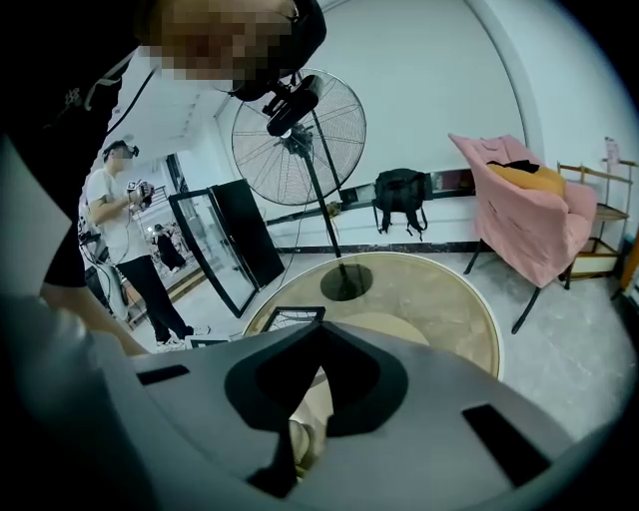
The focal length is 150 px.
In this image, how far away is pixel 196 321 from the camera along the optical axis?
4.075 ft

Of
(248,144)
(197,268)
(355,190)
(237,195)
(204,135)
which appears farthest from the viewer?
(197,268)

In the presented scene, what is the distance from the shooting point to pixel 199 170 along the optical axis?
100.03 inches

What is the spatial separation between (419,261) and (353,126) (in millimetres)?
679

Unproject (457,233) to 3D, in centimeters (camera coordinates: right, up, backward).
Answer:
(103.2, 10.0, -91.0)

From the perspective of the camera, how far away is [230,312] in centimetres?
125.7

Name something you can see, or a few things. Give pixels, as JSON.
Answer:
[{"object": "person", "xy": [131, 250]}]

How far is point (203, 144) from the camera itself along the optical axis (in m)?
2.07

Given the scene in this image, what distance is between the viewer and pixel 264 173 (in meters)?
0.78

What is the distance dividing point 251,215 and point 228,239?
332 mm

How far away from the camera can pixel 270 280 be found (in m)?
1.56

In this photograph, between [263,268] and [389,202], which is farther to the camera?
[263,268]

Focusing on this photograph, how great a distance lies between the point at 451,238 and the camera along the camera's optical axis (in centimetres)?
95.2

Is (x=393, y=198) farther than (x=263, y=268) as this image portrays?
No

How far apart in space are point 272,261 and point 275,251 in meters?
0.13

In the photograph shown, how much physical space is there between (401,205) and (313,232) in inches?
38.05

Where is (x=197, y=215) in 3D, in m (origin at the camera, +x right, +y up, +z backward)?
(-0.932, 0.233, -0.930)

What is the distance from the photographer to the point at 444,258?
3.195 ft
